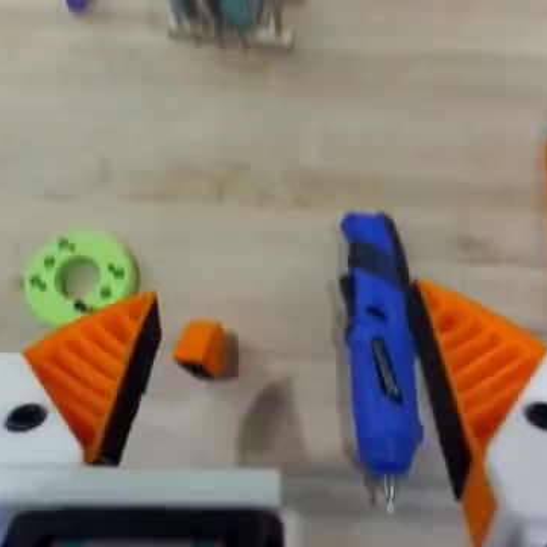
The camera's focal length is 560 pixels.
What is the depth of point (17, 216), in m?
0.500
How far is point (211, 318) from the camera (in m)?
0.456
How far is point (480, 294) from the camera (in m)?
0.453
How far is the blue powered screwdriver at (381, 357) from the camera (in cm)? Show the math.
Actual span ≈ 21.9 cm
Opposite edges: (370, 214), (394, 506)
Apparent span = √((394 − 370)² + (506 − 214)²) = 293 px
Depth = focal length × actual span ÷ apparent span = 560 × 21.9 ÷ 293 = 41.9 cm
